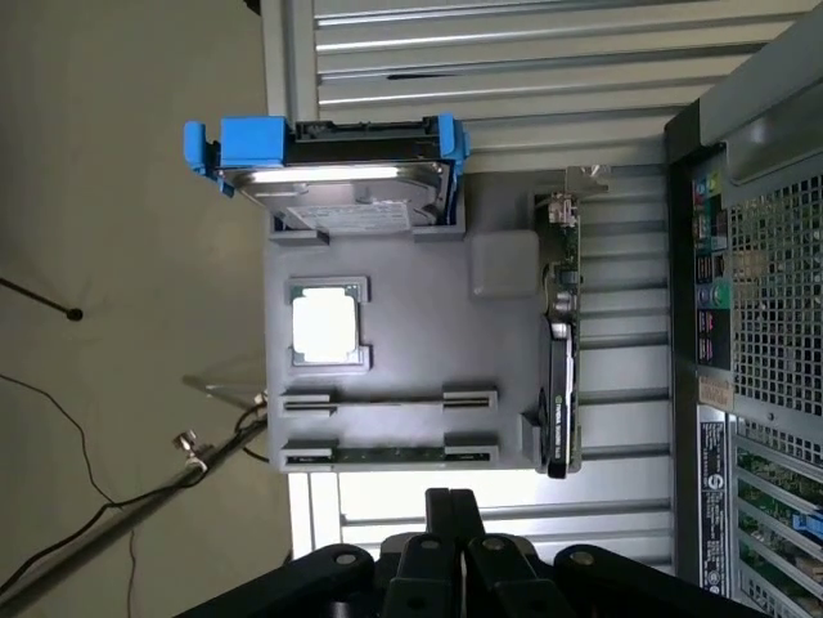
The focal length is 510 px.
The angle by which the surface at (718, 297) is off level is 89 degrees.
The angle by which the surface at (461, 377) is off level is 1 degree.
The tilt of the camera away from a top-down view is 3 degrees.
